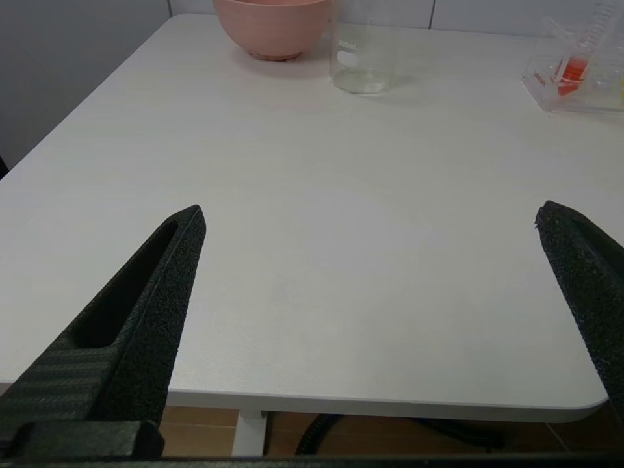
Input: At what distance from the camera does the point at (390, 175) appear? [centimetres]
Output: It's about 35.2 cm away.
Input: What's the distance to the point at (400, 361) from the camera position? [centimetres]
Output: About 23.3 cm.
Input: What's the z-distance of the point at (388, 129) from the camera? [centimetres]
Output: Roughly 40.2 cm from the viewpoint.
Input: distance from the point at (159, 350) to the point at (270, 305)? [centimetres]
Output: Approximately 17.2 cm.
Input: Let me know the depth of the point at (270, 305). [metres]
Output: Looks like 0.260 m.
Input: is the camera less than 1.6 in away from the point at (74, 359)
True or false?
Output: False
